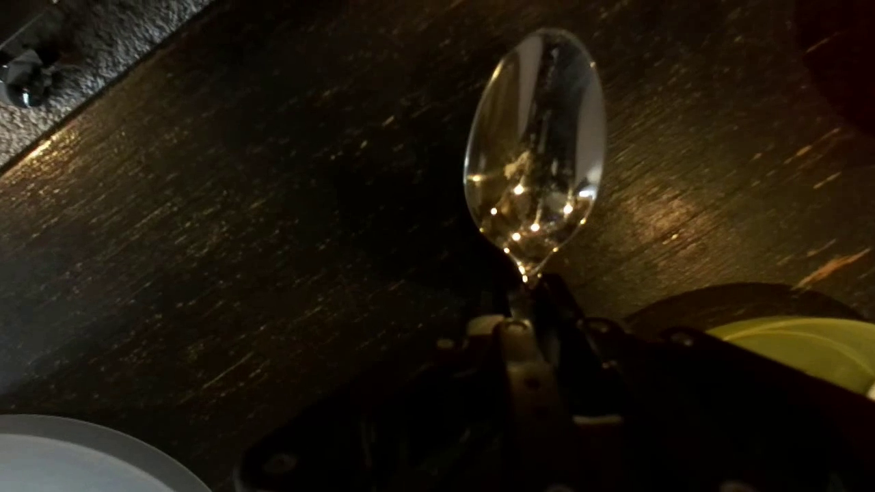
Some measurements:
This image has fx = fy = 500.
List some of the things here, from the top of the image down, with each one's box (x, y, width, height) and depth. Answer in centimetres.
1. yellow-green bowl: [708, 317, 167, 77], 20.8 cm
2. white plate: [0, 415, 209, 77], 18.6 cm

